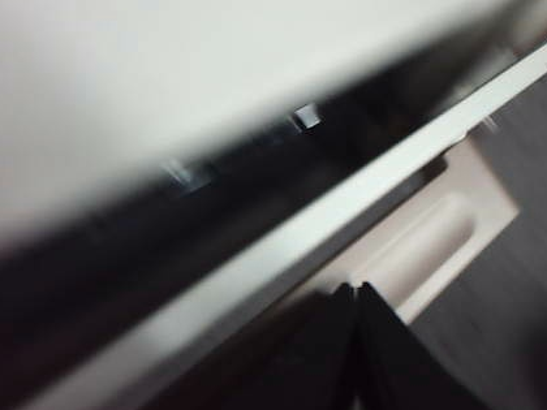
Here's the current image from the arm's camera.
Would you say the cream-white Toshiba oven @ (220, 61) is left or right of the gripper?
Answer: left
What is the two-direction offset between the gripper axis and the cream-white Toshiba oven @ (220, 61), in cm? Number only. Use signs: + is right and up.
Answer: (-2.7, 4.8)
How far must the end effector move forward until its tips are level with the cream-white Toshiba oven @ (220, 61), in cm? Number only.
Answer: 0.9
